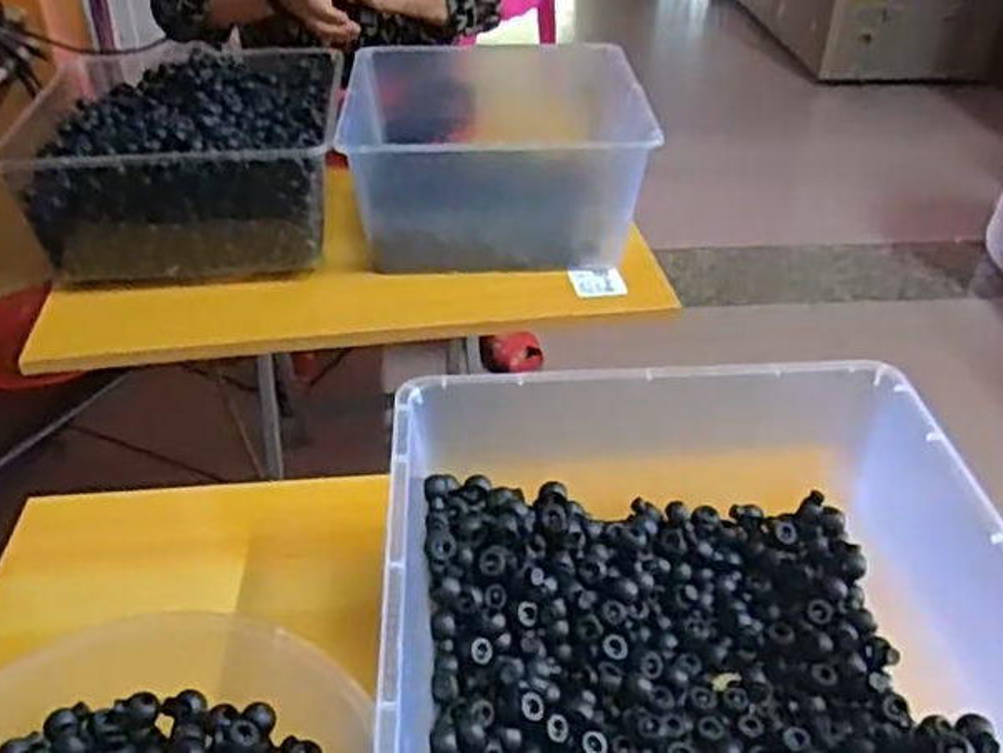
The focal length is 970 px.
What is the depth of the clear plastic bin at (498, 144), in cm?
101.7
